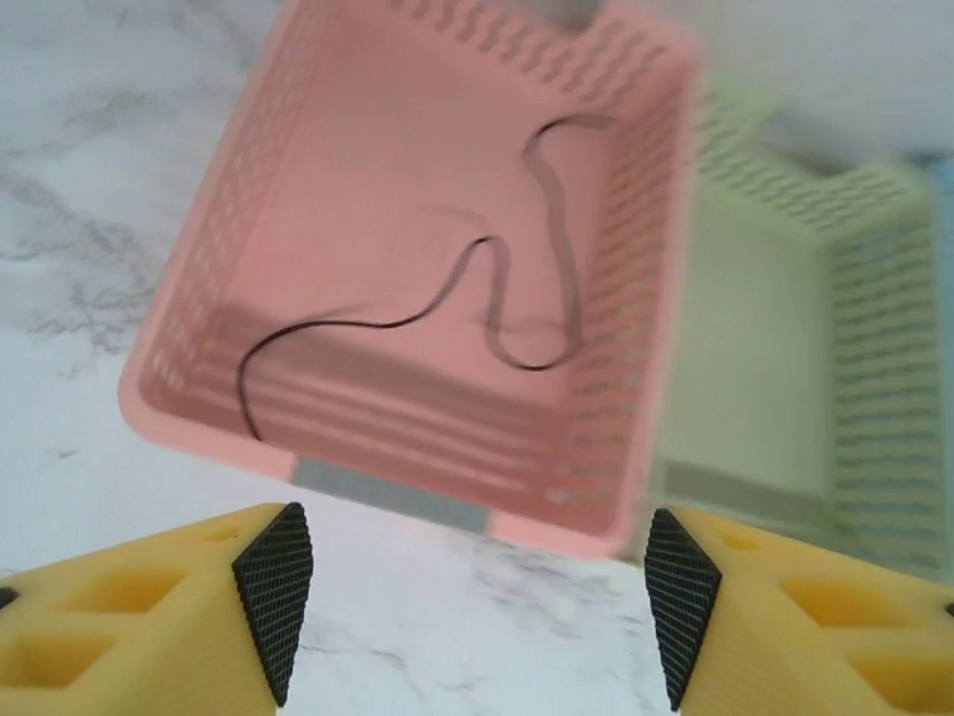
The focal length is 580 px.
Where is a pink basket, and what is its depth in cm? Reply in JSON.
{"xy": [385, 115], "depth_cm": 34.3}
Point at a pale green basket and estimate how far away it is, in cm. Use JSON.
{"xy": [802, 431], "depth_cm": 40.9}
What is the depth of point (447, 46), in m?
0.36
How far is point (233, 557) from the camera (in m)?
0.07
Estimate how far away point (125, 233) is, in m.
0.28
